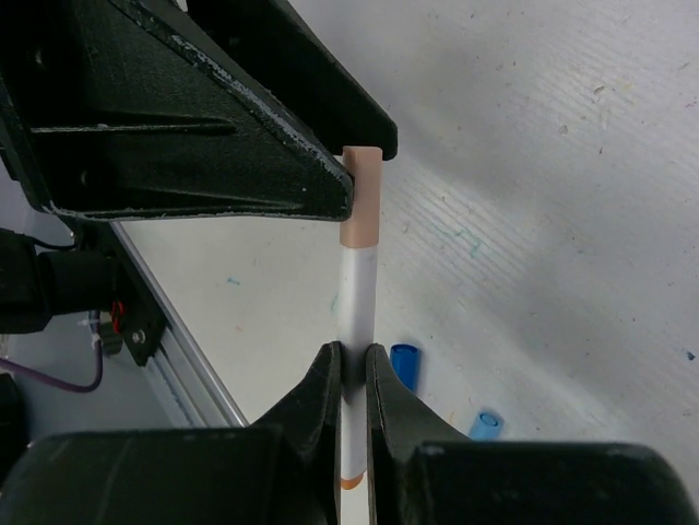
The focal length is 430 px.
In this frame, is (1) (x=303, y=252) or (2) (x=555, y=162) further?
(1) (x=303, y=252)

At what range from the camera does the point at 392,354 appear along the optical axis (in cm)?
23.1

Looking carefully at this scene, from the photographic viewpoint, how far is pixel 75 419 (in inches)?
23.29

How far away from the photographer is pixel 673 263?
0.158m

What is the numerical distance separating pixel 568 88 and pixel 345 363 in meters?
0.143

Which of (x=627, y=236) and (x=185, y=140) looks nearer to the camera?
(x=185, y=140)

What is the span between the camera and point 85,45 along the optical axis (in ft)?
0.335

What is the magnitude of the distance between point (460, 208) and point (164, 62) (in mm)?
147

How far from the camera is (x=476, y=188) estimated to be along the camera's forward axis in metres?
0.204

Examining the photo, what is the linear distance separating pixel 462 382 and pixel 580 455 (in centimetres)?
19.0

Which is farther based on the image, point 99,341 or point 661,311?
point 99,341

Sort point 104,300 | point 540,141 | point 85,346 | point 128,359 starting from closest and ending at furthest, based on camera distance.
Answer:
point 540,141 < point 104,300 < point 128,359 < point 85,346

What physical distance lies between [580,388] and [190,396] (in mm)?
325

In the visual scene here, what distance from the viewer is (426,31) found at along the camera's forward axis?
0.695ft

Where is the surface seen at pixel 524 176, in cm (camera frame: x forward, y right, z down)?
(18.9, 7.4, -4.1)

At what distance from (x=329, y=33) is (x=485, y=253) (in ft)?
0.523

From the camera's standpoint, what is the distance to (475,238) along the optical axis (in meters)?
0.206

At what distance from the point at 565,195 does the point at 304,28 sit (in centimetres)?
12.2

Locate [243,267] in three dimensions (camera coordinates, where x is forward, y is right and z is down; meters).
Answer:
(0.324, -0.087, -0.002)

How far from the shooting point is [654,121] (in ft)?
0.518

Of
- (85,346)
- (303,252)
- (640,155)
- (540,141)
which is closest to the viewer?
(640,155)

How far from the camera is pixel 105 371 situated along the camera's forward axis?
0.510 m

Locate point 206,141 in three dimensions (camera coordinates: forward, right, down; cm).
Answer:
(10.9, -3.8, -3.2)
